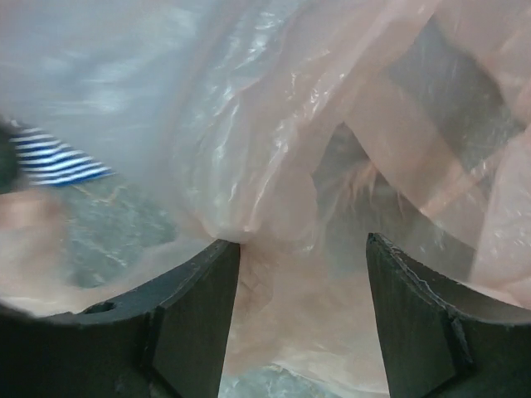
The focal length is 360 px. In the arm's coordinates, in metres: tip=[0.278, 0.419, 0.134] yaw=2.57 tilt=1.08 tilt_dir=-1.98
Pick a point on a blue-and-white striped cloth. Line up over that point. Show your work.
Blue-and-white striped cloth: pixel (57, 166)
Going straight down, the gripper lands at: (352, 250)
Gap right in the picture ≈ -0.301 m
Gap up in the picture ≈ 0.088 m
Picture right, in the arm's axes = (cos(yaw), sin(yaw)) = (cos(2.57), sin(2.57)) = (-0.841, 0.541)
Picture up, in the arm's axes = (-sin(yaw), cos(yaw)) = (-0.541, -0.841)
Move = gap right × picture right + gap up × picture up = -0.301 × (-0.841, 0.541) + 0.088 × (-0.541, -0.841) = (0.206, -0.237) m
Target = tip + move = (0.278, 0.419) + (0.206, -0.237) = (0.484, 0.182) m
Distance to move = √(0.206² + (-0.237)²) = 0.314 m
Lined up to begin with (within 0.02 m)? 0.314 ≥ 0.02, so no
